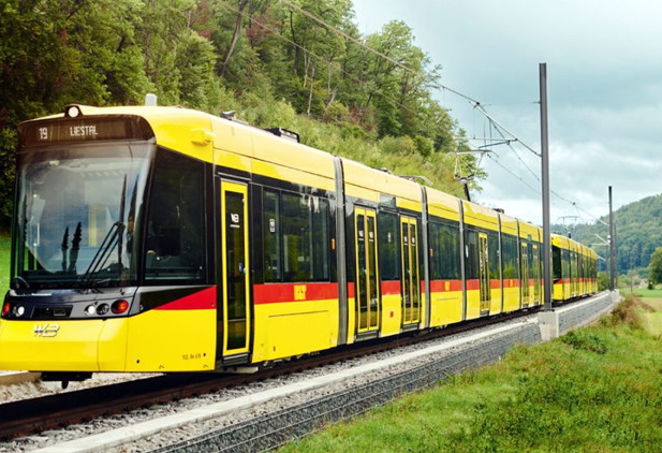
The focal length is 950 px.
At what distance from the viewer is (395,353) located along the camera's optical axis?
65.5 feet

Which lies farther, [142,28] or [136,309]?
[142,28]

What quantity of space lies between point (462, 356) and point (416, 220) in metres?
6.09

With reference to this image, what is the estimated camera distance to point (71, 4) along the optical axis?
51523 mm

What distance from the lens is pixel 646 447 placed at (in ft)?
37.2

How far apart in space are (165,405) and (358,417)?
248 cm

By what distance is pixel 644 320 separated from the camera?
146 ft

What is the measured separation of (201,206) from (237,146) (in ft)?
4.95

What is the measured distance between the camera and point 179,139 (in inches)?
489

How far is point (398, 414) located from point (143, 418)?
326cm

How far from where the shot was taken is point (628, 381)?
18047 millimetres

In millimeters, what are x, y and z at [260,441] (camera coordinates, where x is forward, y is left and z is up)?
(9563, 713, -2166)

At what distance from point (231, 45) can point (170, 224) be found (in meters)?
68.0

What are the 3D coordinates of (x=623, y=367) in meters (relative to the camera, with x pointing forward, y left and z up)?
(21.23, -6.61, -3.19)

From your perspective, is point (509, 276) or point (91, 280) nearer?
point (91, 280)

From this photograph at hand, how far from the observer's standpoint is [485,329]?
2800 centimetres

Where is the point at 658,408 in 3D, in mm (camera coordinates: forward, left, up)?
(14730, -5138, -2855)

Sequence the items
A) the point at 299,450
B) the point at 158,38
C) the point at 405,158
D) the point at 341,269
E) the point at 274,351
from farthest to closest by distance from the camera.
1. the point at 405,158
2. the point at 158,38
3. the point at 341,269
4. the point at 274,351
5. the point at 299,450

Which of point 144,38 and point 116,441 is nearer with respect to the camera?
point 116,441

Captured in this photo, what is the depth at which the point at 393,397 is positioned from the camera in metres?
13.4

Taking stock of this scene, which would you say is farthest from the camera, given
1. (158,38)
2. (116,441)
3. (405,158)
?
(405,158)

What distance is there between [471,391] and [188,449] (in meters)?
7.35

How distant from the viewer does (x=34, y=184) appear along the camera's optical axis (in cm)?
1228
